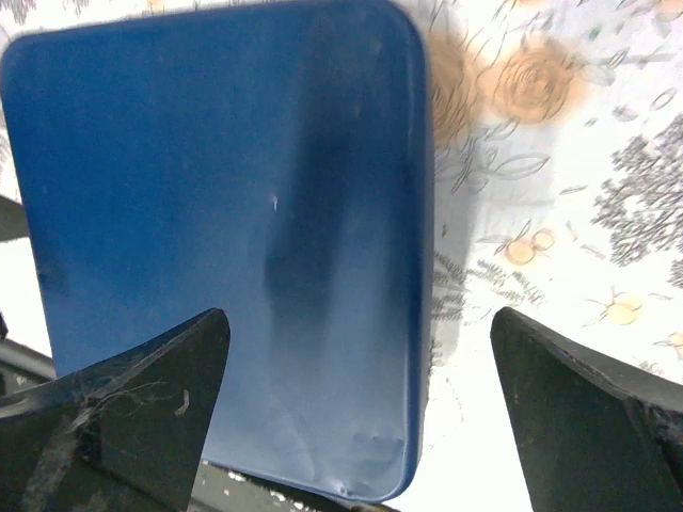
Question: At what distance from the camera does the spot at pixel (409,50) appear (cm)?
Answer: 13.5cm from the camera.

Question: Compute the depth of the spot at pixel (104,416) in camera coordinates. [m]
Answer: About 0.080m.

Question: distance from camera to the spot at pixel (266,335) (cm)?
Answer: Roughly 18.5cm from the viewpoint.

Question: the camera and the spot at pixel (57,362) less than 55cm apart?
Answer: Yes.

